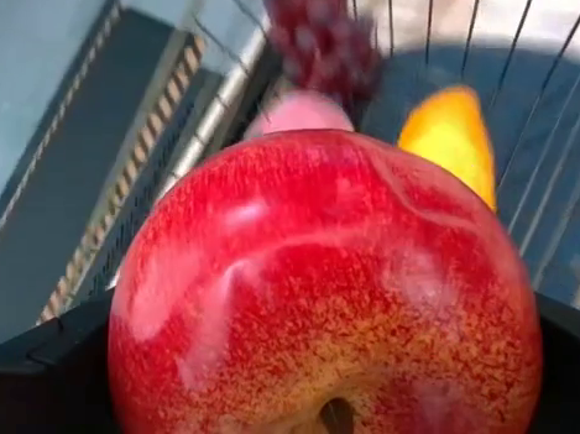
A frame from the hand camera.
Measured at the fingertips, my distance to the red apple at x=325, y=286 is 52 millimeters.
